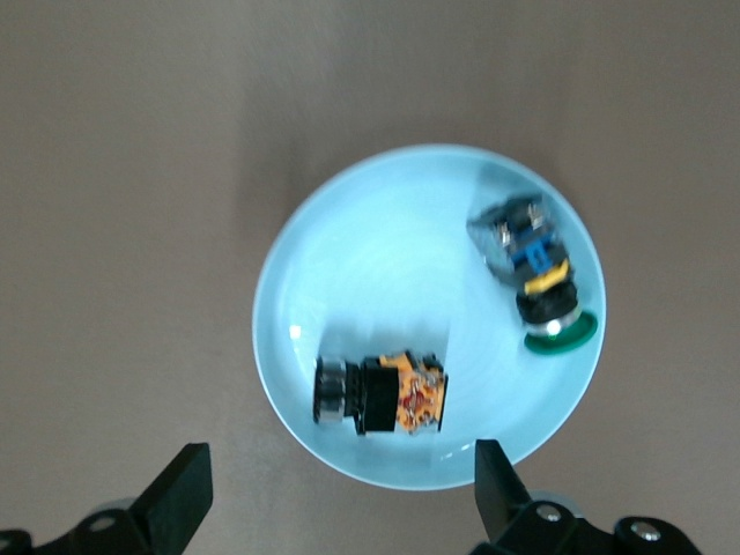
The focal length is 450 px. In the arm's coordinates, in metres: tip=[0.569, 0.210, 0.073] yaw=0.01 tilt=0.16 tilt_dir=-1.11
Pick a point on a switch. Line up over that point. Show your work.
Switch: pixel (382, 394)
Spot straight below the gripper: (344, 386)
Offset right in the image: about 0.018 m
Offset up in the image: about -0.004 m
Image right, in the arm's axes = (cos(yaw), sin(yaw)) = (cos(0.01), sin(0.01)) = (1.000, 0.010)
Image up, in the arm's axes = (-sin(yaw), cos(yaw)) = (-0.010, 1.000)
Move = offset right * image right + offset up * image up = 0.018 * (1.000, 0.010) + (-0.004) * (-0.010, 1.000) = (0.018, -0.004) m
New position = tip + move = (0.569, 0.210) + (0.018, -0.004) = (0.587, 0.206) m
Length of the move = sqrt(0.018^2 + (-0.004)^2) = 0.018 m
Lined up before moving (within 0.02 m)? 0.018 < 0.02, so yes
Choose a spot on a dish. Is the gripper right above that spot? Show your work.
Dish: pixel (370, 278)
Spot straight below the gripper: (344, 386)
Offset right in the image: about 0.015 m
Offset up in the image: about 0.047 m
Image right, in the arm's axes = (cos(yaw), sin(yaw)) = (cos(0.01), sin(0.01)) = (1.000, 0.010)
Image up, in the arm's axes = (-sin(yaw), cos(yaw)) = (-0.010, 1.000)
Move = offset right * image right + offset up * image up = 0.015 * (1.000, 0.010) + 0.047 * (-0.010, 1.000) = (0.015, 0.047) m
New position = tip + move = (0.569, 0.210) + (0.015, 0.047) = (0.584, 0.257) m
Length of the move = sqrt(0.015^2 + 0.047^2) = 0.049 m
Lined up (within 0.02 m)? 0.049 >= 0.02, so no
